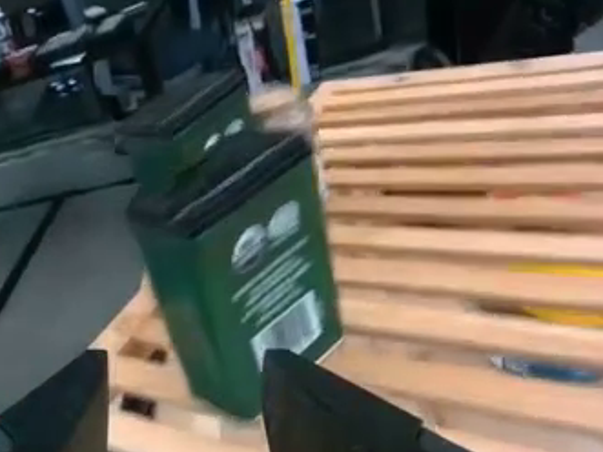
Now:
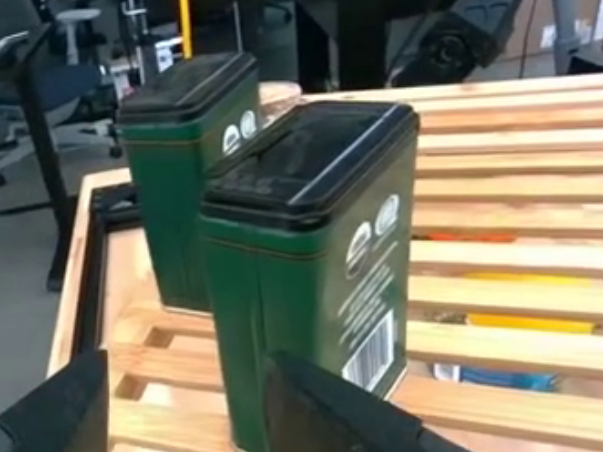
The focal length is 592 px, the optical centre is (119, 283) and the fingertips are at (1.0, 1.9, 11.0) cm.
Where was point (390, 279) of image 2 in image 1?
[305, 269]
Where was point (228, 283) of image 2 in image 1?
[161, 273]
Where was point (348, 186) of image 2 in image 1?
[223, 204]
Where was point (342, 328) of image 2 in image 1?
[243, 308]
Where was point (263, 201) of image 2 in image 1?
[162, 217]
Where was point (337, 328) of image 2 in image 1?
[237, 308]
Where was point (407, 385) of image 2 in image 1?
[346, 355]
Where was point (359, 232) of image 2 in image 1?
[246, 236]
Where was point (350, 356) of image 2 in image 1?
[259, 329]
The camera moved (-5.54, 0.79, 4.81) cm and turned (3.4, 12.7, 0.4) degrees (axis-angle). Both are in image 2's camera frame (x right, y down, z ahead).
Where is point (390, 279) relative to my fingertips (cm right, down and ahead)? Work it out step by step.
Same point in image 1: (305, 269)
Lens distortion: small
Without the rotation = (305, 269) rotated by (-3.4, -12.7, -0.4) degrees = (168, 303)
Disparity in x = 168 - 390 = -222 px
Pixels from centre = 168 - 119 = 49 px
Depth = (focal length * move right - pixels from centre * move ahead) / disparity = (592 * (-5.54) - 49 * 4.81) / (-222) = (-3279.68 - 235.69) / (-222) = -3515.37 / (-222) = 15.8 cm
Right of the camera = (x - centre x) * depth / focal length = (390 - 119) * 15.8 / 592 = 7.2 cm
Down from the camera = (y - centre y) * depth / focal length = (279 - 283) * 15.8 / 592 = -0.1 cm
Offset = (right, down, depth) - fingertips = (7.2, -0.1, 15.8) - (1.0, 1.9, 11.0) = (6.2, -2.0, 4.8) cm
Between the fingers? no
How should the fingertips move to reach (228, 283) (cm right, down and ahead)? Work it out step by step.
Same point in image 1: (161, 273)
Lens distortion: small
Without the rotation = (161, 273) rotated by (-3.4, -12.7, -0.4) degrees = (29, 309)
Disparity in x = 29 - 228 = -199 px
Pixels from centre = 29 - 119 = -90 px
Depth = (focal length * move right - pixels from centre * move ahead) / disparity = (592 * (-5.54) - (-90) * 4.81) / (-199) = (-3279.68 - (-432.9)) / (-199) = -2846.78 / (-199) = 14.3 cm
Right of the camera = (x - centre x) * depth / focal length = (228 - 119) * 14.3 / 592 = 2.6 cm
Down from the camera = (y - centre y) * depth / focal length = (283 - 283) * 14.3 / 592 = 0.0 cm
Offset = (right, down, depth) - fingertips = (2.6, 0.0, 14.3) - (1.0, 1.9, 11.0) = (1.6, -1.9, 3.3) cm
Between the fingers? no
